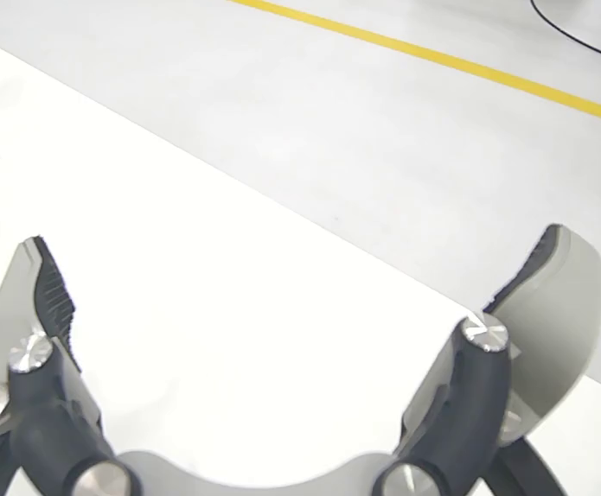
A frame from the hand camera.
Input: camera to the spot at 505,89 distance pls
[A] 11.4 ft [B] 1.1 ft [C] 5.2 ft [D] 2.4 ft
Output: C
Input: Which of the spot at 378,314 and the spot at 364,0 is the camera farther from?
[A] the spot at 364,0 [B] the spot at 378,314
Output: A
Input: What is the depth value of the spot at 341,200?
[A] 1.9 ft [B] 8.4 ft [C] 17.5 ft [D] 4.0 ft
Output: D
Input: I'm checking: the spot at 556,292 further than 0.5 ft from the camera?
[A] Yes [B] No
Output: B
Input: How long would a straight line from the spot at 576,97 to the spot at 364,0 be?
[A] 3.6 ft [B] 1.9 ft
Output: A
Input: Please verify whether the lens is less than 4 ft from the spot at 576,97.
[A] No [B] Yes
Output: A
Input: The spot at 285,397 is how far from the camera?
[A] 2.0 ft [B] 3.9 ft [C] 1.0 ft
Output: C
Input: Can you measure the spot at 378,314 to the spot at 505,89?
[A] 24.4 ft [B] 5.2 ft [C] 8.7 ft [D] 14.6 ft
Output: B
